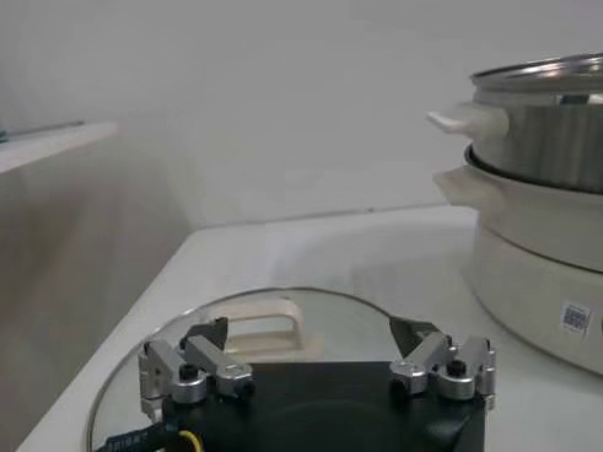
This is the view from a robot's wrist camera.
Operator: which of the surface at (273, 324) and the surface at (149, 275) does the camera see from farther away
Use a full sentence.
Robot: Checking the surface at (273, 324) against the surface at (149, 275), the farther from the camera turns out to be the surface at (149, 275).
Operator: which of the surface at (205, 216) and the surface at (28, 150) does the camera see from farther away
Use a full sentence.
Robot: Checking the surface at (205, 216) against the surface at (28, 150), the farther from the camera turns out to be the surface at (205, 216).
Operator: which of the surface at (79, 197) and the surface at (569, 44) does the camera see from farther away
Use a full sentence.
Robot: Checking the surface at (79, 197) against the surface at (569, 44), the farther from the camera turns out to be the surface at (79, 197).
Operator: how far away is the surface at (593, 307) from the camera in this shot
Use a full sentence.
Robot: In this image, the depth of the surface at (593, 307) is roughly 29 cm.
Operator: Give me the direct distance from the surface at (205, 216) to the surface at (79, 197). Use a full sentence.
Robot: The distance of the surface at (205, 216) from the surface at (79, 197) is about 24 cm.
